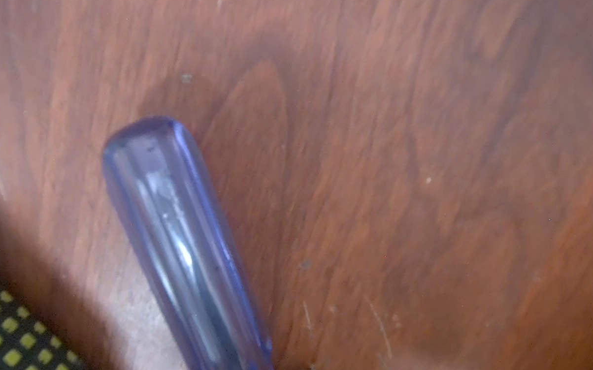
<question>depth from camera for the spot at pixel [450, 357]
No need to be exact.</question>
<answer>4 in.</answer>
<question>the depth at the spot at pixel [423, 122]? No need to be exact.</question>
<answer>3 in.</answer>
<question>How much distance separates the camera from the spot at pixel [461, 254]? No need to be exact.</question>
<answer>3 in.</answer>
<question>Distance from the spot at pixel [450, 357] to the spot at pixel [433, 156]? No need to be exact.</question>
<answer>2 in.</answer>
<question>What's the camera depth reading for the spot at pixel [433, 156]? No need to be exact.</question>
<answer>3 in.</answer>
